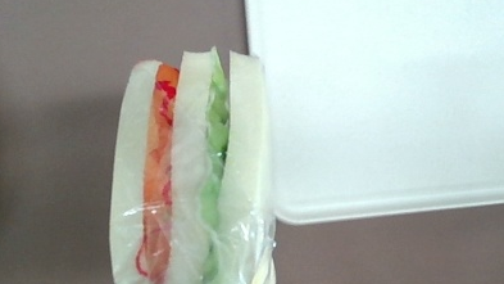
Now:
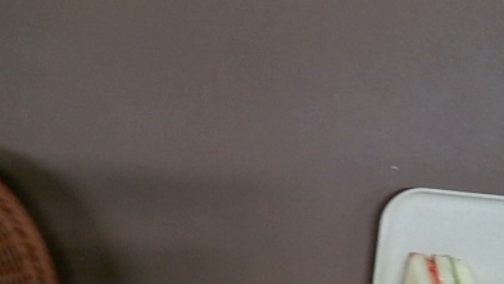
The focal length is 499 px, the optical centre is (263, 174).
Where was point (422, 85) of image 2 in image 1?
out of view
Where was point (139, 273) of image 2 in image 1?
out of view
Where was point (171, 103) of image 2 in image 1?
out of view
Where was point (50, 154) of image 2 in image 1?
out of view
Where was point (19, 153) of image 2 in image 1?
out of view
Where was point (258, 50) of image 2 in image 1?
out of view
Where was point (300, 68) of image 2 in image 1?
out of view
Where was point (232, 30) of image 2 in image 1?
out of view
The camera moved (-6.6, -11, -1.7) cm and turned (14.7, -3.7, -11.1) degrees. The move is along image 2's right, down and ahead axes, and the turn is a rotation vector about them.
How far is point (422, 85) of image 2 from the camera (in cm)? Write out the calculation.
In image 1: out of view, so can't triangulate
Estimated depth ≈ 42.0 cm
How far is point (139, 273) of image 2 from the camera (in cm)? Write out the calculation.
In image 1: out of view, so can't triangulate
Estimated depth ≈ 44.2 cm
